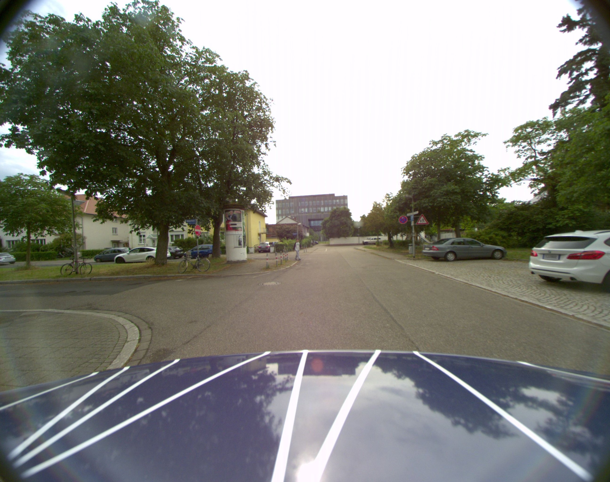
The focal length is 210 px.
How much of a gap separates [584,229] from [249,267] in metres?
24.3

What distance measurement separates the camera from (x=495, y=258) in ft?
41.6

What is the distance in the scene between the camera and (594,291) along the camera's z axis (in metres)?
5.92

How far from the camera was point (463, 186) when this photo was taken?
45.9 ft

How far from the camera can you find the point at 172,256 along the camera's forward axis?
2556 cm

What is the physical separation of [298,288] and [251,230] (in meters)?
27.2

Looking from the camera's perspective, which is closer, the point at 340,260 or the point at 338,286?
the point at 338,286

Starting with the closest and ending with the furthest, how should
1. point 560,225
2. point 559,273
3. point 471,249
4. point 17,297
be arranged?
point 559,273 → point 17,297 → point 471,249 → point 560,225

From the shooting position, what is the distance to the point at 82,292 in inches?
319

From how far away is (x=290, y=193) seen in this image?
19239mm

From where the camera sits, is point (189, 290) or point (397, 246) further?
point (397, 246)

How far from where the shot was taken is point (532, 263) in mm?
6715

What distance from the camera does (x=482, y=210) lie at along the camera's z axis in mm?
14852

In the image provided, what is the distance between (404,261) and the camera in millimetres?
15133

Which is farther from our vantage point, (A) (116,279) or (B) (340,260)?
(B) (340,260)

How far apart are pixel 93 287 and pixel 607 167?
22.0 meters

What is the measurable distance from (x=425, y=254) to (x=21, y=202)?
87.2 ft

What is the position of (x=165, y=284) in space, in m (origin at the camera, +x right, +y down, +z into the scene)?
(-6.01, 1.76, 9.13)

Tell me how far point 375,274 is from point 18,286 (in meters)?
17.9

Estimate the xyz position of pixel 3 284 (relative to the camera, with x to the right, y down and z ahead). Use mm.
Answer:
(-15414, 2073, 10916)

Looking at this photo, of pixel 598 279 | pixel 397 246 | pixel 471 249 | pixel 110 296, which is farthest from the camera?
pixel 397 246

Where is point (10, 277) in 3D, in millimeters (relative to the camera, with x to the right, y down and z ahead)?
(-17401, 2004, 12627)

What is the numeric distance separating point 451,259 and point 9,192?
28.1 meters
